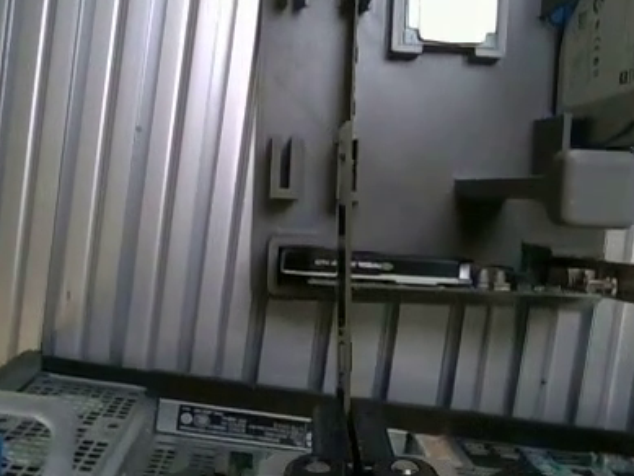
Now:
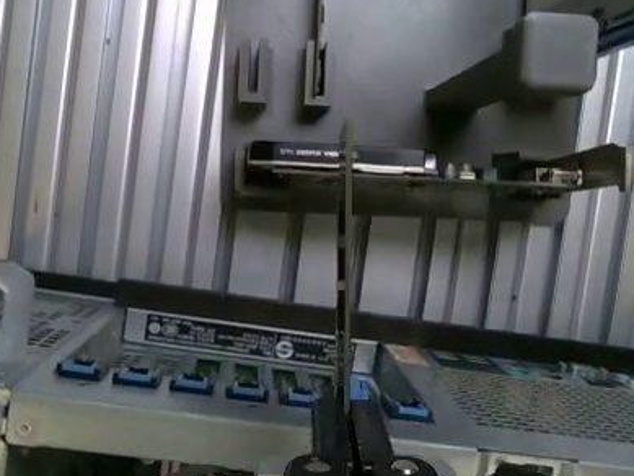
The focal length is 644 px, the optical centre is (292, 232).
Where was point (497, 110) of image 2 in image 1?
[529, 204]
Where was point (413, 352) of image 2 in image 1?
[443, 446]
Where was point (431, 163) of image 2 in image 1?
[465, 273]
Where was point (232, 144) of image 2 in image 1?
[263, 236]
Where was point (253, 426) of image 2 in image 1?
out of view
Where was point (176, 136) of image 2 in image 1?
[207, 223]
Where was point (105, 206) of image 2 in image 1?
[136, 294]
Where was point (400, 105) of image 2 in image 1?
[430, 194]
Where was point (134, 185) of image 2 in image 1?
[165, 273]
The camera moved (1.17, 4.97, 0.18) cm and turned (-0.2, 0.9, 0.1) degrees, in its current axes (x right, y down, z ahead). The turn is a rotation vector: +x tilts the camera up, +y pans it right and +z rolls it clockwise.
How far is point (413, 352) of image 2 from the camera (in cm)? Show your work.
Match in image 1: (443, 446)
Lens distortion: small
Without the rotation = (443, 446) rotated by (0.2, -0.9, -0.1) degrees = (433, 442)
Parallax in y = 442 - 352 = 90 px
Pixels from centre = 442 - 232 = 210 px
Depth = (focal length * move down - pixels from centre * move ahead) / parallax = (644 * 4.97 - 210 * 0.18) / 90 = (3200.68 - 37.8) / 90 = 3162.88 / 90 = 35.1 cm
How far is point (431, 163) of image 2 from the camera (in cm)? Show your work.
Match in image 1: (465, 273)
Lens distortion: small
Without the rotation = (465, 273) rotated by (0.2, -0.9, -0.1) degrees = (454, 270)
Parallax in y = 270 - 163 = 107 px
Pixels from centre = 270 - 232 = 38 px
Depth = (focal length * move down - pixels from centre * move ahead) / parallax = (644 * 4.97 - 38 * 0.18) / 107 = (3200.68 - 6.84) / 107 = 3193.84 / 107 = 29.8 cm
